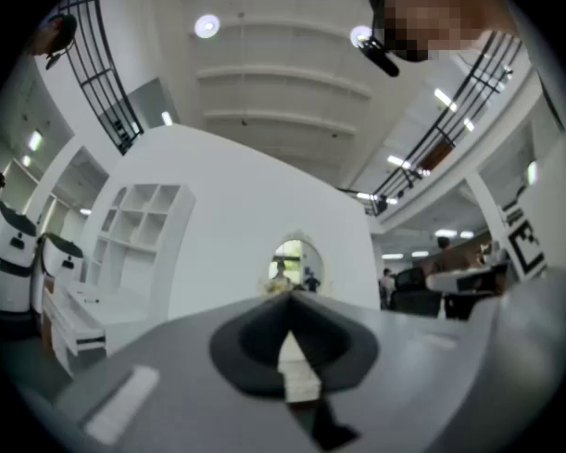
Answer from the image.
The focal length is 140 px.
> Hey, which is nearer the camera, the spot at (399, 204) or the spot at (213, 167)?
The spot at (213, 167)
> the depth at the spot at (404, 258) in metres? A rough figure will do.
Roughly 4.7m
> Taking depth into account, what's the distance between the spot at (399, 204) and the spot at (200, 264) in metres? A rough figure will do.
Roughly 4.1m
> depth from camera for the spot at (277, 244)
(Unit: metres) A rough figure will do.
Roughly 1.2m
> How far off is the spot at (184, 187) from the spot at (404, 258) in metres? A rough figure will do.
Roughly 7.2m
